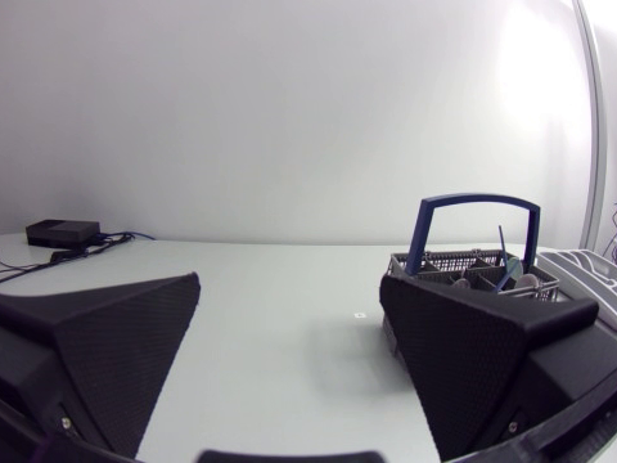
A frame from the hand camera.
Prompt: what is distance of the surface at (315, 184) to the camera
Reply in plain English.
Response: The surface at (315, 184) is at a depth of 78.7 cm.

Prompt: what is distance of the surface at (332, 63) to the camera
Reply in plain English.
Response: The surface at (332, 63) is at a depth of 70.0 cm.

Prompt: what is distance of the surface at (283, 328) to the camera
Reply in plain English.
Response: The surface at (283, 328) is at a depth of 41.7 cm.

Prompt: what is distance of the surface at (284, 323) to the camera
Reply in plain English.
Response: The surface at (284, 323) is at a depth of 43.1 cm.

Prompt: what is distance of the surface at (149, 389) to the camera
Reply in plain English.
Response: The surface at (149, 389) is at a depth of 6.6 cm.

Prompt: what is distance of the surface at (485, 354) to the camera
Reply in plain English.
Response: The surface at (485, 354) is at a depth of 4.8 cm.

